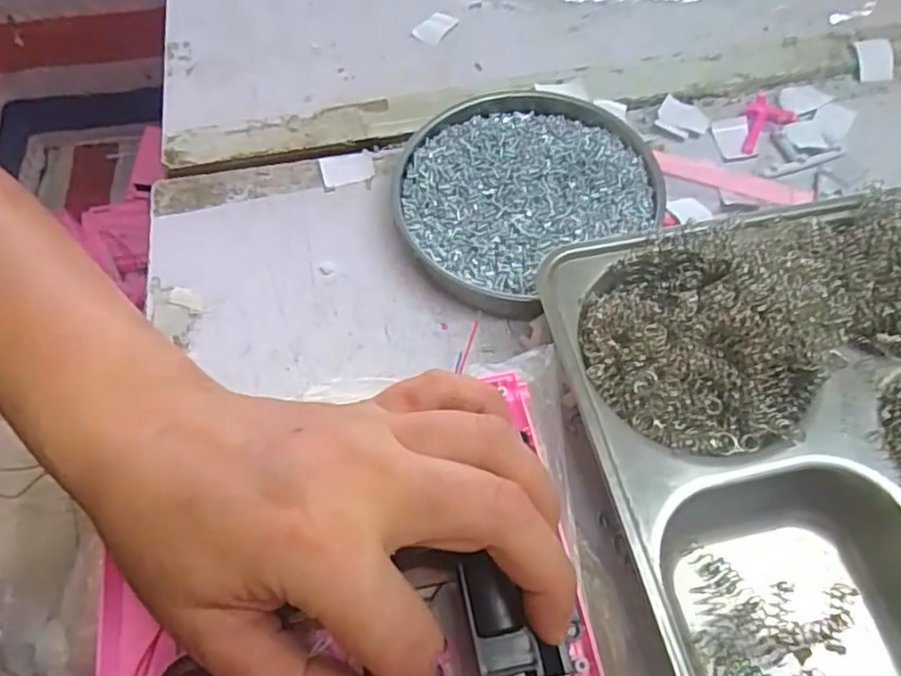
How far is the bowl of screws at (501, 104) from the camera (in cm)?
34.9
